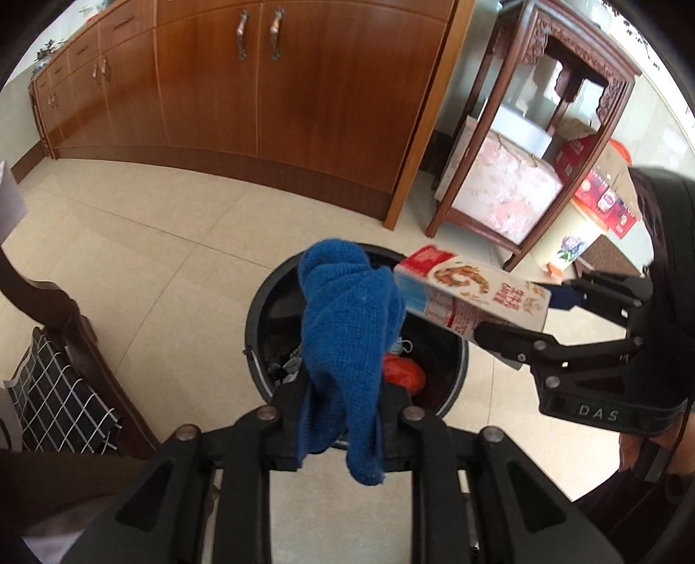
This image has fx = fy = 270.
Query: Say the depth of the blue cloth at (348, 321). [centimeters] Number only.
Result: 9.3
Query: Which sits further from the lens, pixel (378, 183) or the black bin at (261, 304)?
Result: pixel (378, 183)
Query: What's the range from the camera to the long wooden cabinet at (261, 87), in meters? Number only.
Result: 0.464
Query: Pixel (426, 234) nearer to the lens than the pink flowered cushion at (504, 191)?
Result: no
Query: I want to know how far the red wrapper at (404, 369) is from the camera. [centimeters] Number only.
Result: 32.2
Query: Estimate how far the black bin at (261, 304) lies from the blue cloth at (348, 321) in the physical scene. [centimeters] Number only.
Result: 19.6
